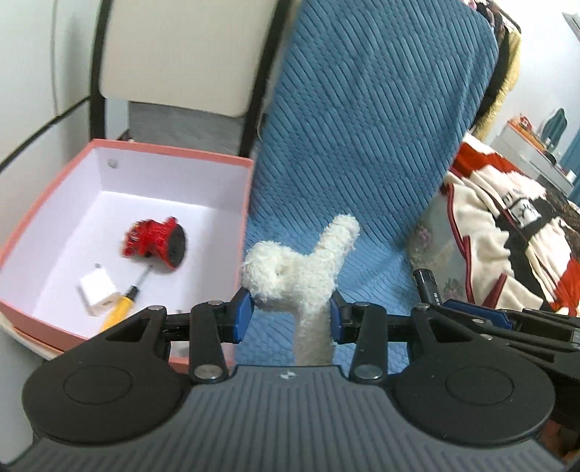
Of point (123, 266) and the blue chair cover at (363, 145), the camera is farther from the blue chair cover at (363, 145).
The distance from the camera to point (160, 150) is 0.417 meters.
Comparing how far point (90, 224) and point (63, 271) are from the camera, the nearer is point (63, 271).
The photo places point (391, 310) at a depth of 0.454 meters.
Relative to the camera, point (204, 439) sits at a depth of 0.040 meters.
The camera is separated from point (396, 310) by 0.456 meters.
